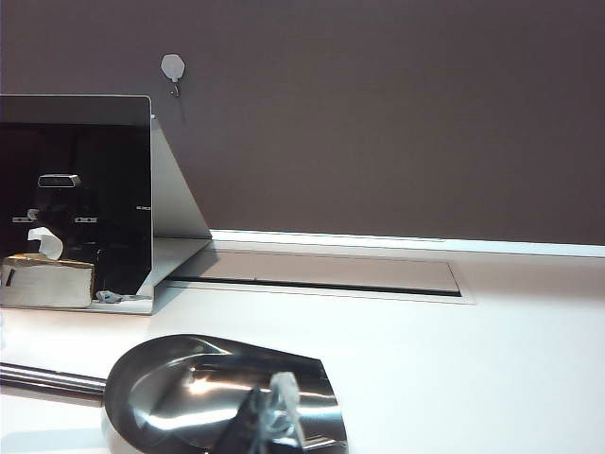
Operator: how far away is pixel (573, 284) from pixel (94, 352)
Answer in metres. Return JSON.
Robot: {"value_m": 0.558}
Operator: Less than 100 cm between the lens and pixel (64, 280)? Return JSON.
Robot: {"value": true}
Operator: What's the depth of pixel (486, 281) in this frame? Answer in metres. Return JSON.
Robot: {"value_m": 0.554}
